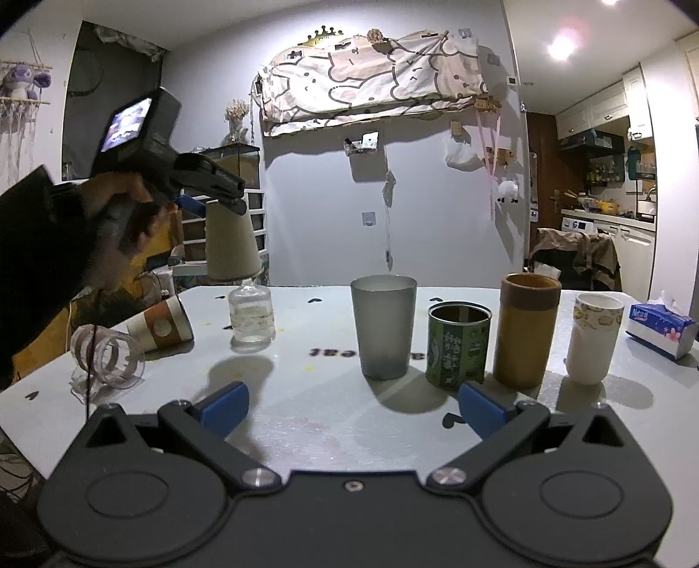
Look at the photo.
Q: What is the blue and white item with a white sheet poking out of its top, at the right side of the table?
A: It looks like a pack of tissues.
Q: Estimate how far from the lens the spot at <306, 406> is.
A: 12.9 inches
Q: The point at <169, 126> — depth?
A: 8.8 inches
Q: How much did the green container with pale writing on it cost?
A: I can't tell what the green container cost from a photo.
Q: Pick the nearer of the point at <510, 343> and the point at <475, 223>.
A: the point at <510, 343>
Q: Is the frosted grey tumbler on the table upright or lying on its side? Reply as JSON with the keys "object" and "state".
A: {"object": "frosted grey tumbler", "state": "upright"}
